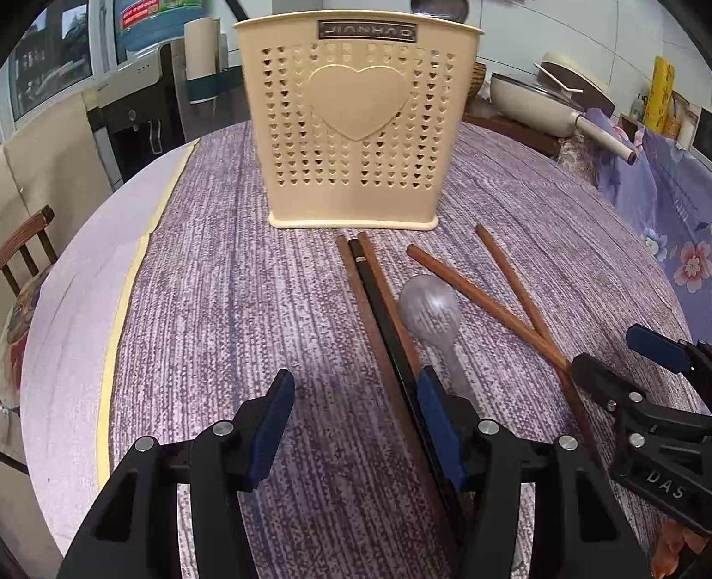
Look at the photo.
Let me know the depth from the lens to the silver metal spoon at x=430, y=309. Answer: about 14.4 centimetres
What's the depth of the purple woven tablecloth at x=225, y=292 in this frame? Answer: about 16.4 centimetres
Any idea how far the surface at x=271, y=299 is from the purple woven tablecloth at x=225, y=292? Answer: about 3.2 centimetres
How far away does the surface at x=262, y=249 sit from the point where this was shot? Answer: about 19.1 centimetres
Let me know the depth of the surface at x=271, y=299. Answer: about 16.2 centimetres
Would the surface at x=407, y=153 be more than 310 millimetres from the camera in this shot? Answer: no
